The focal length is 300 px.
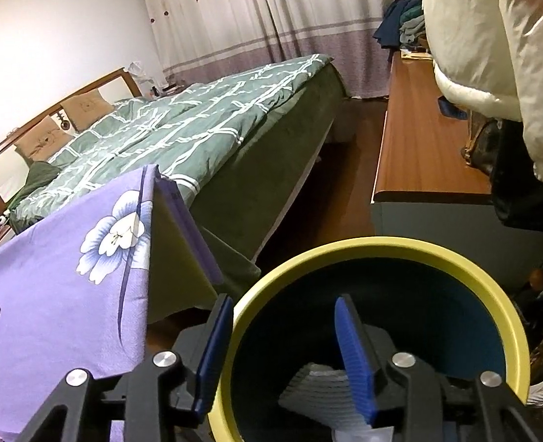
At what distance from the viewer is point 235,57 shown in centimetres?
280.8

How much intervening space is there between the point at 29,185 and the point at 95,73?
57.64 inches

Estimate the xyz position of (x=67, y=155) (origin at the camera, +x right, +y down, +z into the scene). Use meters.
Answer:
(-1.501, -0.488, 1.804)

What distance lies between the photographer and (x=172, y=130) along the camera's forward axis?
1.293 metres

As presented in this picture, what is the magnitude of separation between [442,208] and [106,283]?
51.0 centimetres

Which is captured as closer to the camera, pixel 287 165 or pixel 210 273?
pixel 210 273

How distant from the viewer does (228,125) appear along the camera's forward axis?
102.1 centimetres

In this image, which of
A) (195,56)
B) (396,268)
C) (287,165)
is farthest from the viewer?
(195,56)

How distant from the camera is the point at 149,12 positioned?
8.894 ft

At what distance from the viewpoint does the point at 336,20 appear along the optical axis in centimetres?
222.8

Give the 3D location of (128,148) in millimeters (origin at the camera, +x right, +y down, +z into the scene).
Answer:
(-697, -353, 1316)

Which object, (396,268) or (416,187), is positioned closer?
(396,268)

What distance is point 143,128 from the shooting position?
60.59 inches

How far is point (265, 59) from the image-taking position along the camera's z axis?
8.927 ft

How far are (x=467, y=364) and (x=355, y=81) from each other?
9.093 feet

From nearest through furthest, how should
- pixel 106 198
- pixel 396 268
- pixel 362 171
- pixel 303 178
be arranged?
pixel 396 268, pixel 106 198, pixel 303 178, pixel 362 171

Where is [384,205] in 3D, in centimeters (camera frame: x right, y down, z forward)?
(20.3, -2.8, 51.5)

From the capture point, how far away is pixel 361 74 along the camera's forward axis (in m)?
2.438

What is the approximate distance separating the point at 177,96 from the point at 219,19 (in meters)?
1.224

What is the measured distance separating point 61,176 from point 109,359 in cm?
182.0

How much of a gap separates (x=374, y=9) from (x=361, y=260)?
106.67 inches

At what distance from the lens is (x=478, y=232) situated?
1.498 feet

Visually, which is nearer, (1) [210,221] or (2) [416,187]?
(2) [416,187]
